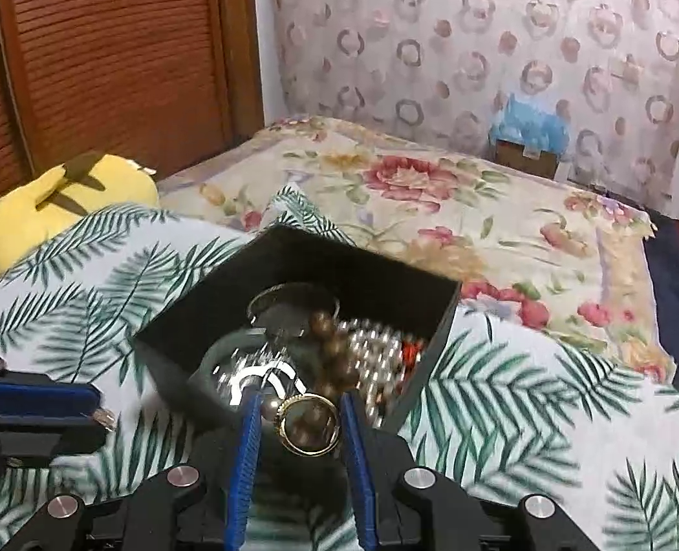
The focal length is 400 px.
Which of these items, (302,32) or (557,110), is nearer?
(557,110)

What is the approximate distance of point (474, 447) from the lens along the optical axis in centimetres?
19.2

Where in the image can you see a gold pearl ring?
[306,423]

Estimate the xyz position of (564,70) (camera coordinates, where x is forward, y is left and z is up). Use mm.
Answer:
(1465, -1069, 965)

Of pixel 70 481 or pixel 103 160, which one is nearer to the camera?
pixel 70 481

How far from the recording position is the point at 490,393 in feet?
0.726

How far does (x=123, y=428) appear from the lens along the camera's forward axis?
196 mm

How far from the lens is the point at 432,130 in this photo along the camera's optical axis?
6.381 ft

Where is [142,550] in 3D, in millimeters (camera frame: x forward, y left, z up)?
(51, 33, -48)

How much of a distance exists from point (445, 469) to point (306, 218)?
61.7cm

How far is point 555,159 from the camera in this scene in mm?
1553

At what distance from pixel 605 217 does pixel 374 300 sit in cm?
109.9

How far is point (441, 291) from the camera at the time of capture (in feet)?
0.713

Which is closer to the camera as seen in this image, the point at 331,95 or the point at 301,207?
the point at 301,207

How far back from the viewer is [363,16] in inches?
67.71

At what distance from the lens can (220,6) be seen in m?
1.047

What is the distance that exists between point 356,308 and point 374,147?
1126mm

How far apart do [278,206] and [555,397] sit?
0.597m
